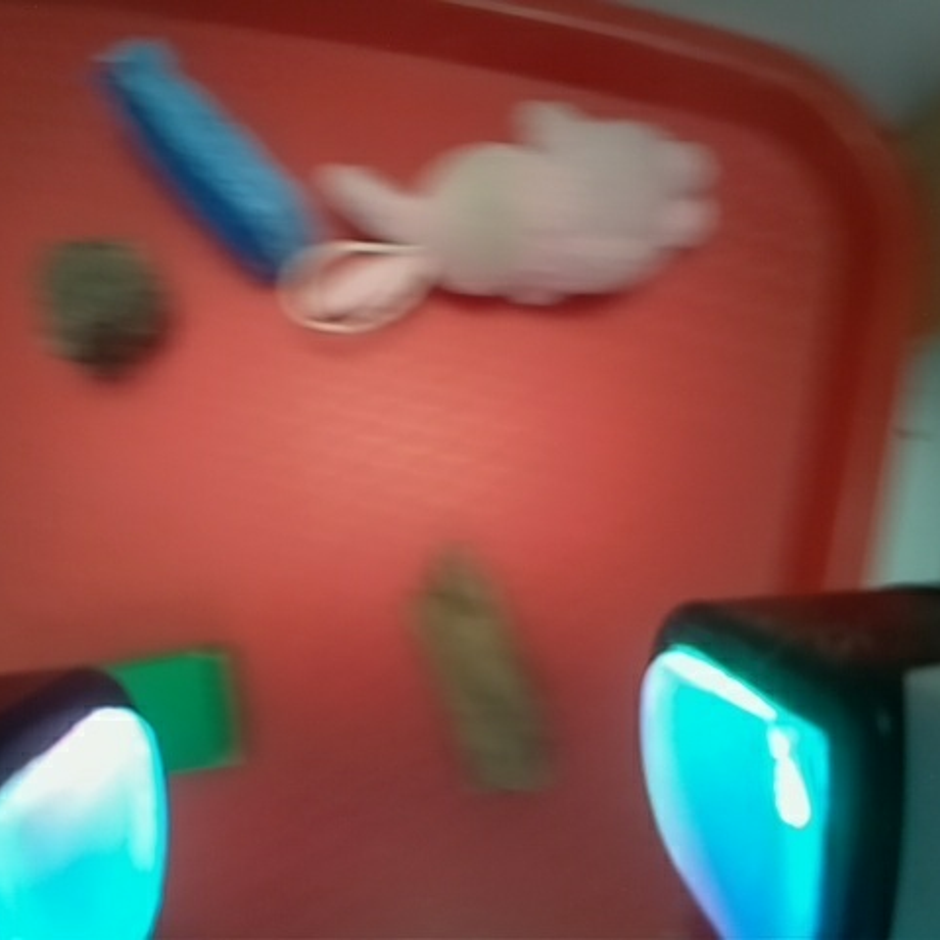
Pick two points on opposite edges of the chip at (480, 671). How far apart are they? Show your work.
Actual size: about 6.5 cm
Endpoints: (439, 560), (524, 789)
Apparent size = sqrt((524 - 439)^2 + (789 - 560)^2) = 244 px
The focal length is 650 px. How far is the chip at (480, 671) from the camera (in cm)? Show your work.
Depth = focal length * actual size / apparent size = 650 * 6.5 / 244 = 17.3 cm
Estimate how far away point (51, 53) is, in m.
0.196
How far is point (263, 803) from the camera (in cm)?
17.2
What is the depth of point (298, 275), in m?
0.181
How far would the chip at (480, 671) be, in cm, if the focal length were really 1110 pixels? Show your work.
Depth = focal length * actual size / apparent size = 1110 * 6.5 / 244 = 29.6 cm
